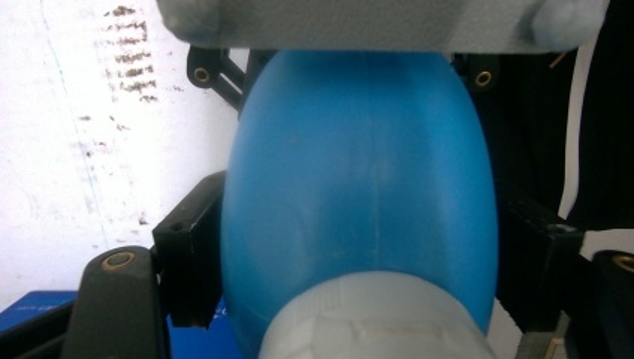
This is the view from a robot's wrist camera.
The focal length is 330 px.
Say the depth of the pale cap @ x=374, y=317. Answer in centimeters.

5.2 cm

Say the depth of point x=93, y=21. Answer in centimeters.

25.2 cm

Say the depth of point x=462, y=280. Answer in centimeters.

6.4 cm

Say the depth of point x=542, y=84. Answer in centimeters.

34.6 cm

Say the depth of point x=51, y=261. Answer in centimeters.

32.1 cm

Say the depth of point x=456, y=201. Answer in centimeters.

6.4 cm

